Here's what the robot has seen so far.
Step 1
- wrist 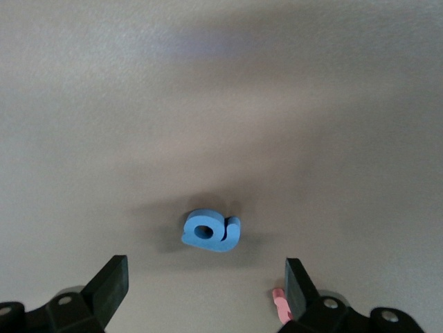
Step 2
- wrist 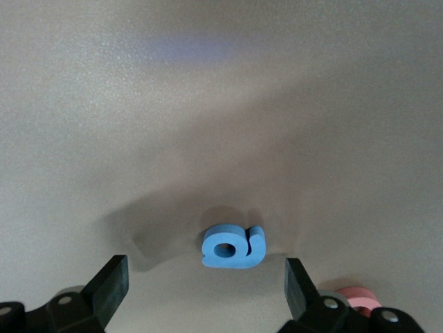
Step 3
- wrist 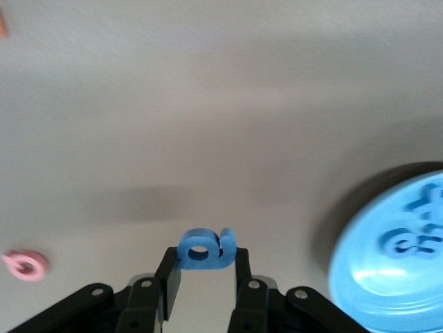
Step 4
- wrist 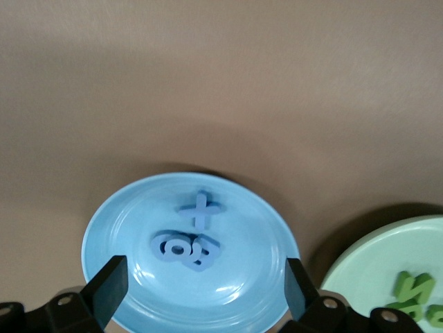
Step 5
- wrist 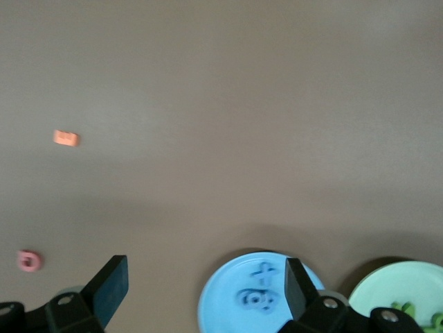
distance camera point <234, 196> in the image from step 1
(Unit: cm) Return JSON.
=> {"answer_cm": 15.5}
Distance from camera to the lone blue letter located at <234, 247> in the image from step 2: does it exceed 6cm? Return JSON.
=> {"answer": true}
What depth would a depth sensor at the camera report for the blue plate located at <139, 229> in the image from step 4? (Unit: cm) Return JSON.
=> {"answer_cm": 25.0}
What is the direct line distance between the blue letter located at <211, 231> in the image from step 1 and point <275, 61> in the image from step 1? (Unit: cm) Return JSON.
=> {"answer_cm": 10.1}
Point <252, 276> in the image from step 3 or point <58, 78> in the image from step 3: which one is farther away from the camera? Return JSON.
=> {"answer": "point <58, 78> in the image from step 3"}
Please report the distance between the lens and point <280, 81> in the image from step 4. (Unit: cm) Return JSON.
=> {"answer_cm": 20.6}
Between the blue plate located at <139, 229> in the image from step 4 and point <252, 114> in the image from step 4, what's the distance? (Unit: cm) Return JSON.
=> {"answer_cm": 14.7}
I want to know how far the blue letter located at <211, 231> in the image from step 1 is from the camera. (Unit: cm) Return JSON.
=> {"answer_cm": 16.4}
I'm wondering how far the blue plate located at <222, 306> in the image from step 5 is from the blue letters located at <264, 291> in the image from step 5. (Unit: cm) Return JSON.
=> {"answer_cm": 7.1}
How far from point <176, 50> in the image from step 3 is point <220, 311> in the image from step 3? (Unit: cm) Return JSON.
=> {"answer_cm": 27.1}
